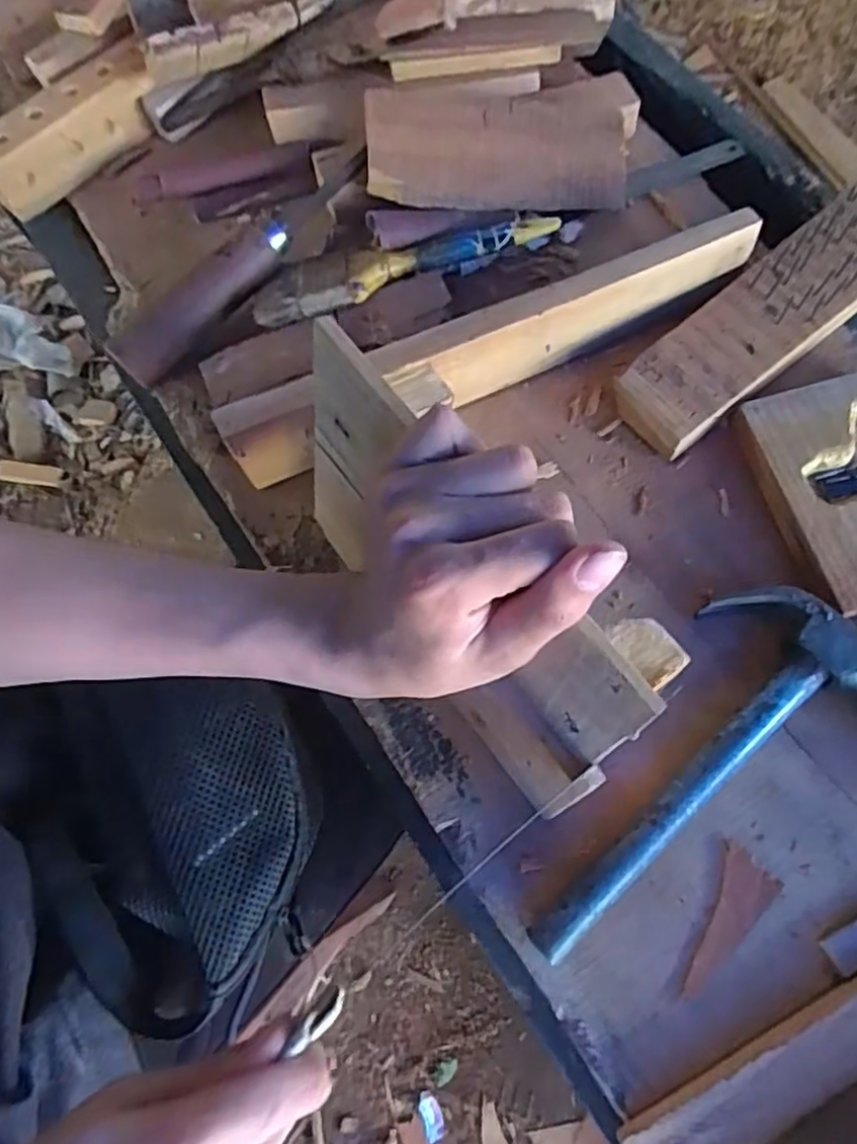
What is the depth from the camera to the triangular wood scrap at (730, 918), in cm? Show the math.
Opposite edges: (734, 840), (686, 998)
Actual size across the view ≈ 8.4 cm
Size in the image = √((734 - 686)² + (998 - 840)²) = 165 px
Focal length ≈ 660 px
Depth = focal length · actual size / size in the image = 660 · 8.4 / 165 = 33.6 cm
